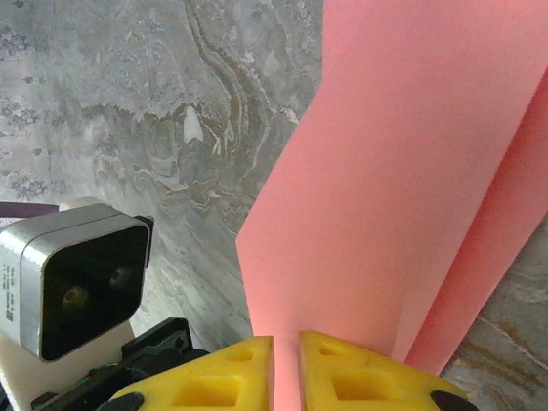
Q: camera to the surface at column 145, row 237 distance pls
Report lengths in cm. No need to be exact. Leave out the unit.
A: 14
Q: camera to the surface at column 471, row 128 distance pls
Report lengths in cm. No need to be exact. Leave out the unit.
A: 8
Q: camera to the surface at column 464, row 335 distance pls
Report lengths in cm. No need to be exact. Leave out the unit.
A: 9
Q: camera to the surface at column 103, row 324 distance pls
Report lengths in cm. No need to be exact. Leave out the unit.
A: 14
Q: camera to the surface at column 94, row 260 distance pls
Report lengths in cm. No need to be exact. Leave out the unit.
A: 12
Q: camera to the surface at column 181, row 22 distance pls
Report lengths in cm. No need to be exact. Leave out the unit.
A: 19
